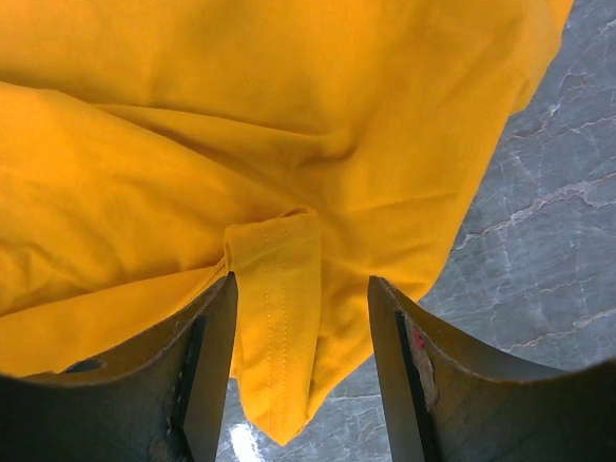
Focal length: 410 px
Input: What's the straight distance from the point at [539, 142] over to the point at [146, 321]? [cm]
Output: 19.7
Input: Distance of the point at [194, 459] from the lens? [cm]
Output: 9.2
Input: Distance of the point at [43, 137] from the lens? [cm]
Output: 17.4
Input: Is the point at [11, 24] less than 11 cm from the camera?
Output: nope
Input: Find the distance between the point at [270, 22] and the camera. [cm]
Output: 16.8
